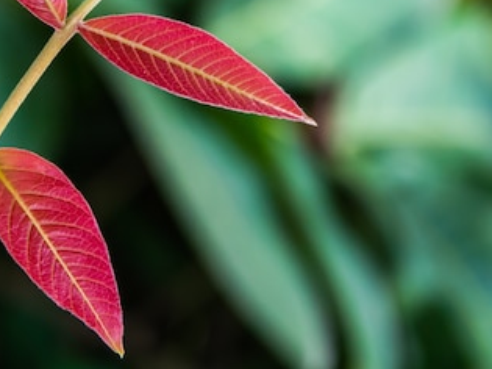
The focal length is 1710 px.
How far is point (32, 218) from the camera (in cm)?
28.1
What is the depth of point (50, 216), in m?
0.28
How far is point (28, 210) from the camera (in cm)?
28.2
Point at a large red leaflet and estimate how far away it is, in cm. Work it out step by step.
Pixel: (189, 64)
Edges: (83, 24), (311, 121)
Size in pixels = √((311 − 83)² + (121 − 24)²) = 248 px
Physical size ≈ 4.0 cm
Distance = focal length × physical size / size in pixels = 1710 × 4.0 / 248 = 27.6 cm
